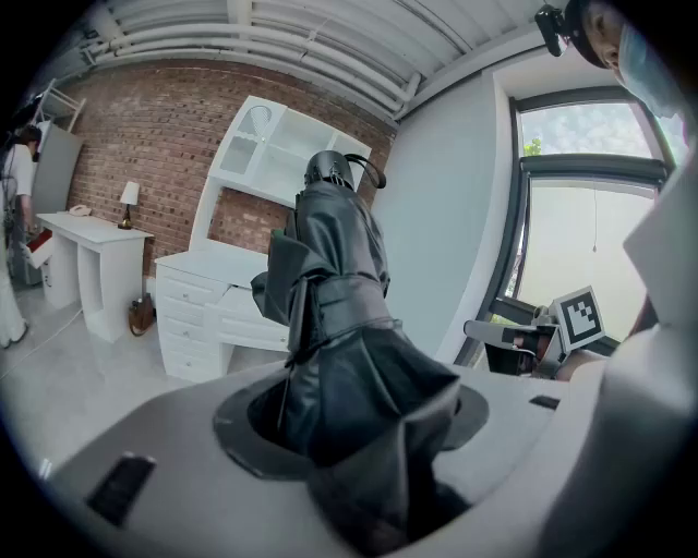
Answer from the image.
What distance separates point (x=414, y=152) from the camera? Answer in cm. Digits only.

115.4

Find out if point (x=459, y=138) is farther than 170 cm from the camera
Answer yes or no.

no

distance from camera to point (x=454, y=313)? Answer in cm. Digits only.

64.5

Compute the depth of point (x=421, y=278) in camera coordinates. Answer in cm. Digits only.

86.8

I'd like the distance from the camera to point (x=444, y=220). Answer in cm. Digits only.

80.5

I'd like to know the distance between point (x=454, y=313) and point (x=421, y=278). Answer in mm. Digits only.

277

